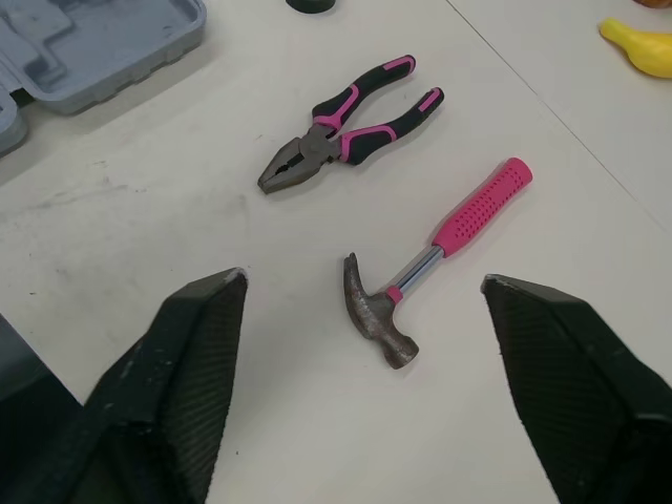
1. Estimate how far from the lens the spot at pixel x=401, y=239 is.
It's roughly 274 mm from the lens.
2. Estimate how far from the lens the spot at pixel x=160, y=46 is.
It's roughly 249 mm from the lens.
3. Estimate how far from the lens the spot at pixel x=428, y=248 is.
It's roughly 276 mm from the lens.
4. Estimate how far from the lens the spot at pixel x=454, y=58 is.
It's roughly 326 mm from the lens.
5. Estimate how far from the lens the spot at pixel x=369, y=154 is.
It's roughly 275 mm from the lens.
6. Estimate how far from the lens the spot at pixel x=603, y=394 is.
It's roughly 61 mm from the lens.
